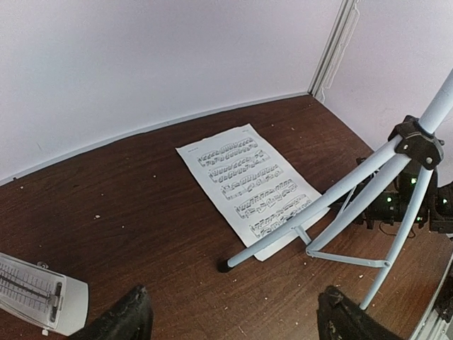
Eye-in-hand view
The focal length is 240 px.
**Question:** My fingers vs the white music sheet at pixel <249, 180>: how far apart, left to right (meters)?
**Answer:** right by 0.030

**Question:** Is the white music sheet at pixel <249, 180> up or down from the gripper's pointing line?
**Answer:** down

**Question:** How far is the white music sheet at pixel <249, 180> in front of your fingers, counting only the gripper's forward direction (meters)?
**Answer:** 0.381

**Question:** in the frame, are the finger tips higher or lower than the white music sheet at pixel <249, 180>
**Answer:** lower

